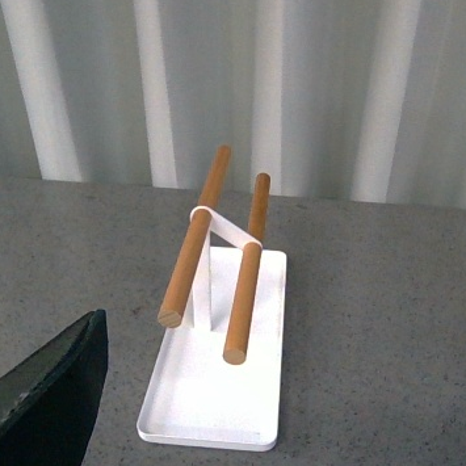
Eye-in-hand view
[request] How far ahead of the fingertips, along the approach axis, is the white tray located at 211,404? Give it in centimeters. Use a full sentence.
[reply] The remaining forward travel before the fingers are even with the white tray located at 211,404 is 21 cm.
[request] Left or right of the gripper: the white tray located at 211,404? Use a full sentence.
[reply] To grasp the white tray located at 211,404, the jaws have to slide left.
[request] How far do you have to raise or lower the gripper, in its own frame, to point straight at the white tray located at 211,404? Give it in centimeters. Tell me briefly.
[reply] You'd move 26 cm down.
